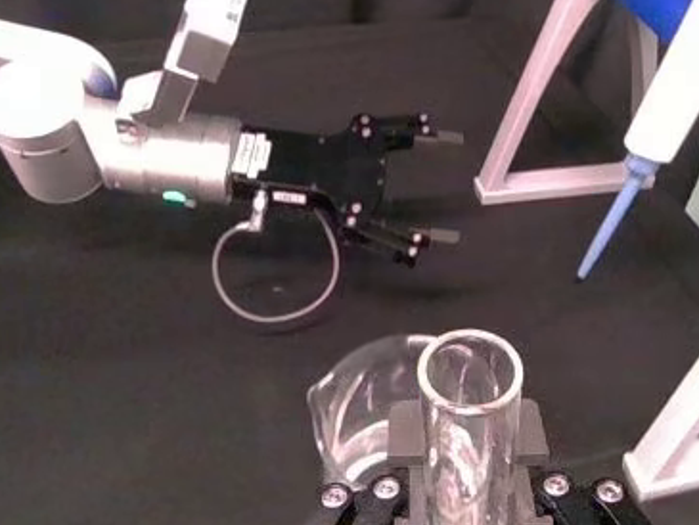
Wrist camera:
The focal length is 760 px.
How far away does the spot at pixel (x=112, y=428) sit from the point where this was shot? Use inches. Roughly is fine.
Depth: 19 inches.
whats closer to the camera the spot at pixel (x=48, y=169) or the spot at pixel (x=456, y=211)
Looks like the spot at pixel (x=48, y=169).
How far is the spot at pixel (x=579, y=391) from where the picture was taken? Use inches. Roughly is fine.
20 inches, roughly.
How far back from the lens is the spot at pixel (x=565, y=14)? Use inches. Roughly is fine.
21 inches or so.
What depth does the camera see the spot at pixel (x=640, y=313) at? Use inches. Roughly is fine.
Roughly 22 inches from the viewpoint.
